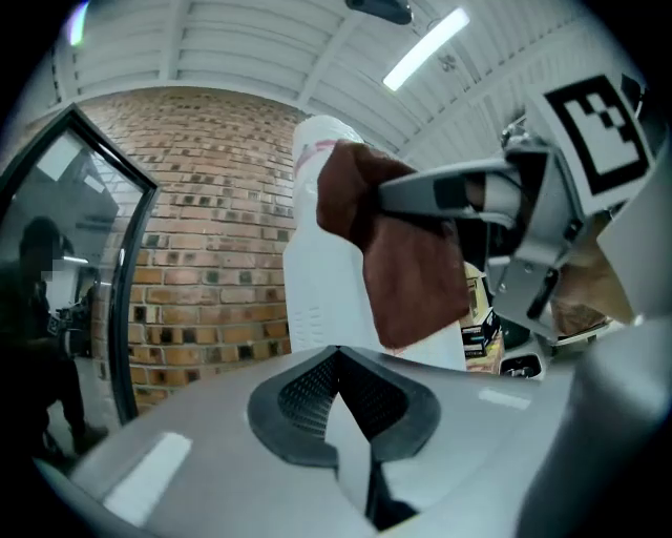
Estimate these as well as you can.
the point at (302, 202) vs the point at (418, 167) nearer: point at (302, 202)
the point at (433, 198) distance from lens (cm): 10
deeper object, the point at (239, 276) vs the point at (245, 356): point at (239, 276)
